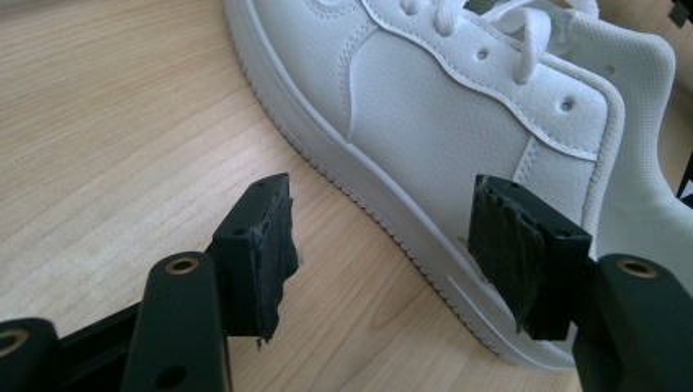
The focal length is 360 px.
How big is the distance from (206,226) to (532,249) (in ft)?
0.404

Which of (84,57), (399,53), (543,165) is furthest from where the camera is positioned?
(84,57)

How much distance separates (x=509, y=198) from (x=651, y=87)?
0.295 feet

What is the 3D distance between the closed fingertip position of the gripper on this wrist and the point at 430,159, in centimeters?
3.7

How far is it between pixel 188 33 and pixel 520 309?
185 mm

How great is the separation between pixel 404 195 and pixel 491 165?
3.8 cm

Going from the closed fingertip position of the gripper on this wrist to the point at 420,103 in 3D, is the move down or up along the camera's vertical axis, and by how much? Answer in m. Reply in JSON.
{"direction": "up", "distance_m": 0.037}

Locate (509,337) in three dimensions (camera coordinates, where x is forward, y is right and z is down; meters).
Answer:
(0.159, 0.073, 0.064)

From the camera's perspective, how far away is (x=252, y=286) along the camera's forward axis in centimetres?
7.4

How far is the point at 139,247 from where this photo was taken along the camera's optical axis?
0.137m

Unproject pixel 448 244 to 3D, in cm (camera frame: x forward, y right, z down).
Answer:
(14.7, 4.2, 2.0)

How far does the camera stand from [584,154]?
106 mm

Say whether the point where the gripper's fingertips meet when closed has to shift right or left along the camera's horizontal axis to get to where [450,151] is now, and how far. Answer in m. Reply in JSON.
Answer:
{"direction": "right", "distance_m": 0.028}

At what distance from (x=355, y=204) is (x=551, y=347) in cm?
10.5

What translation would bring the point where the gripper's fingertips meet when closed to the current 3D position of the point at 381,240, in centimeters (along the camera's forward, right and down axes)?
(6.5, 0.7, 2.0)

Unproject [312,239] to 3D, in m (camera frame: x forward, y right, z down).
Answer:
(0.164, -0.016, 0.020)

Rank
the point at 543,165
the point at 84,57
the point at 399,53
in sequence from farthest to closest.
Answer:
the point at 84,57, the point at 399,53, the point at 543,165

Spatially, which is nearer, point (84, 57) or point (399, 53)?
point (399, 53)

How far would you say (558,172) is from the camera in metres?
0.111

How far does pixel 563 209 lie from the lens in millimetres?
112

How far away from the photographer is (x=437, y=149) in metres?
0.133

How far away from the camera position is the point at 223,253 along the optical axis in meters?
0.072

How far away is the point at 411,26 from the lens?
0.130 m

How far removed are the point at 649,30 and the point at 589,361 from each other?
451mm

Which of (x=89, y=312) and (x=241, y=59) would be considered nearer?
(x=89, y=312)

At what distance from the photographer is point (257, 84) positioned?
17.1 cm

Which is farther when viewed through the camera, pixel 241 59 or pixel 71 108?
pixel 241 59
